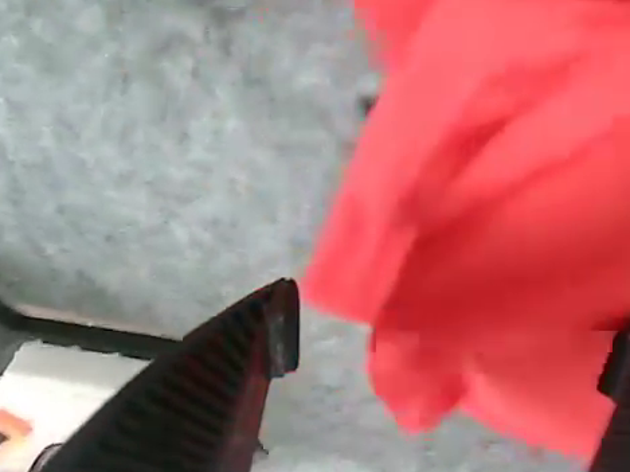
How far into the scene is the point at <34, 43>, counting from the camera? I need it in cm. Roughly 14.6 cm from the viewpoint.
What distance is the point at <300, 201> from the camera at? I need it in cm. It's roughly 16.2 cm from the lens.
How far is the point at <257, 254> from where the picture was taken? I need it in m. Roughly 0.179 m.
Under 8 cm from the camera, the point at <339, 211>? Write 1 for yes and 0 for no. 0
